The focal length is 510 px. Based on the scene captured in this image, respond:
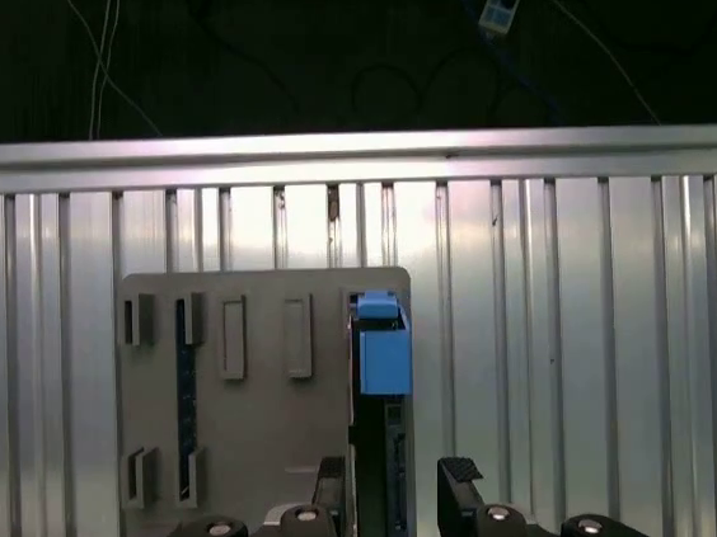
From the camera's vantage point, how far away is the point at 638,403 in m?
0.364

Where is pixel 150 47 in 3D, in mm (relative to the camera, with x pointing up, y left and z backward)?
(534, 502, -1230)

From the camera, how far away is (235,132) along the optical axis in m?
1.222

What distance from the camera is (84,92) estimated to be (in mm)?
1232

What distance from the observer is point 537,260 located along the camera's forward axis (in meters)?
0.370

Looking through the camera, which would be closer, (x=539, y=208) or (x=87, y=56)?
(x=539, y=208)

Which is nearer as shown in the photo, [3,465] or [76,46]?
[3,465]

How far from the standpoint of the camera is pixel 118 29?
4.048 ft

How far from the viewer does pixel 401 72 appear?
47.96 inches

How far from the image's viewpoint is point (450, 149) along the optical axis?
1.225 feet

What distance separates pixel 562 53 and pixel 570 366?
1.095 meters

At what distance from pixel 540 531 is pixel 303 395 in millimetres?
260

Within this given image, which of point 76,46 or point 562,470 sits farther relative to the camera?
point 76,46

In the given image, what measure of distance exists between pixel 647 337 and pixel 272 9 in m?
1.169

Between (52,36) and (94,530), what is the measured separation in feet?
4.215

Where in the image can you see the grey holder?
(252, 392)

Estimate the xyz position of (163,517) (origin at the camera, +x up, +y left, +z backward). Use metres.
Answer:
(-0.178, 0.140, -0.354)

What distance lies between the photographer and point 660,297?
0.368m
